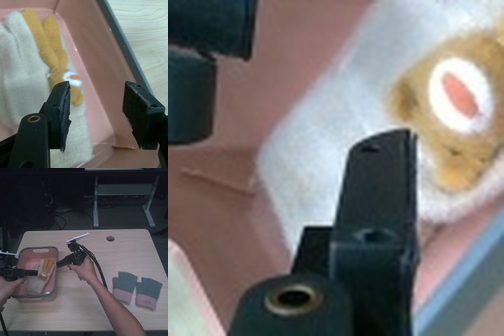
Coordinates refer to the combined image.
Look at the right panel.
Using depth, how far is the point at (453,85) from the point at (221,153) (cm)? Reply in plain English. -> The distance from the point at (453,85) to the point at (221,153) is 15.2 centimetres.
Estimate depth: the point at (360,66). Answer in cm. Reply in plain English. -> From where the picture was taken, the point at (360,66) is about 25.4 centimetres away.
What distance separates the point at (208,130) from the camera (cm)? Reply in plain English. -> From the lens, the point at (208,130) is about 18.6 centimetres away.
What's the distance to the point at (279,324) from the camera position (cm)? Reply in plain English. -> The camera is separated from the point at (279,324) by 6.7 centimetres.
